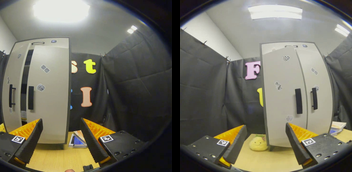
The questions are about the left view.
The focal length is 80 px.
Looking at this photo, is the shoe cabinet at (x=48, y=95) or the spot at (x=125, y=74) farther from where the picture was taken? the spot at (x=125, y=74)
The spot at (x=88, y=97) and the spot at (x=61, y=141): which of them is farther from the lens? the spot at (x=88, y=97)
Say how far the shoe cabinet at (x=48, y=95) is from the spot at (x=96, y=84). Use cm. 91.6cm
